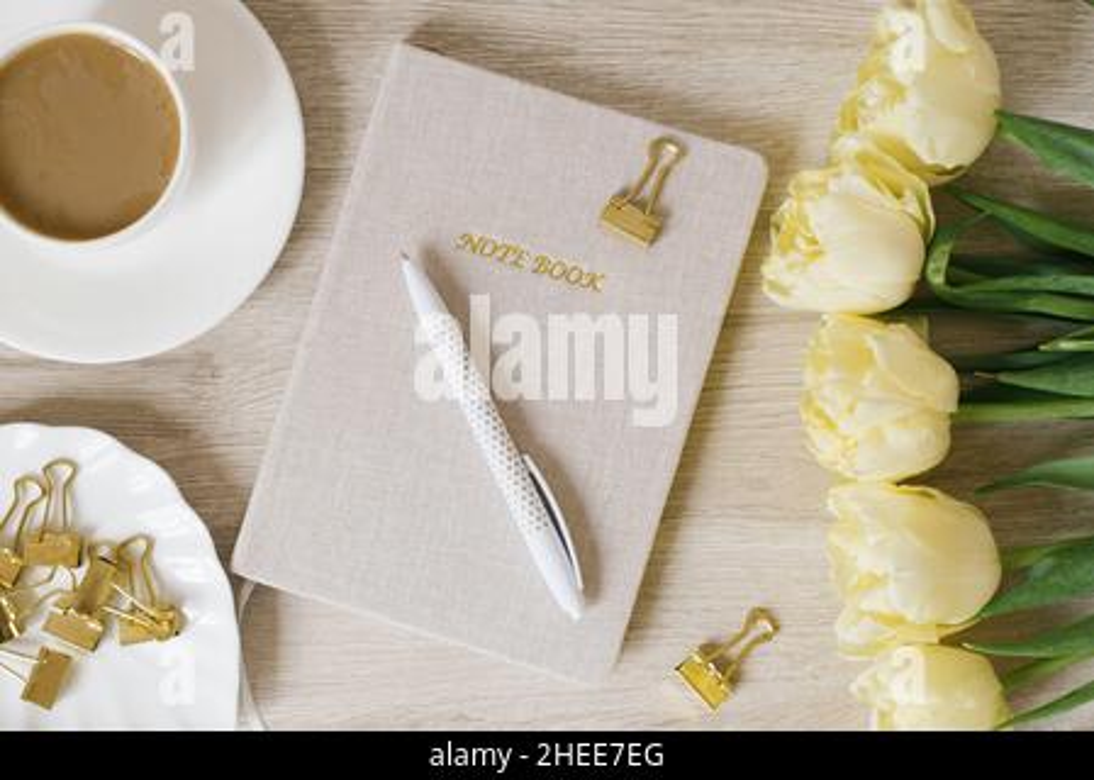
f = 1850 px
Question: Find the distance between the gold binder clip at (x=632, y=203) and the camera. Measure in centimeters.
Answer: 68.8 cm

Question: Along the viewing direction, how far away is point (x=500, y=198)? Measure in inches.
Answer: 27.2 in

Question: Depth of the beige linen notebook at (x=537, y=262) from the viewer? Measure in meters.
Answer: 0.690 m

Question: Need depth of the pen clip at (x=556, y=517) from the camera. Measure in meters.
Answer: 0.683 m

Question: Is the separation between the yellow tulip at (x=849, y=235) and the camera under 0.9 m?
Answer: yes

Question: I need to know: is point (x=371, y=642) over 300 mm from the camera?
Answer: yes

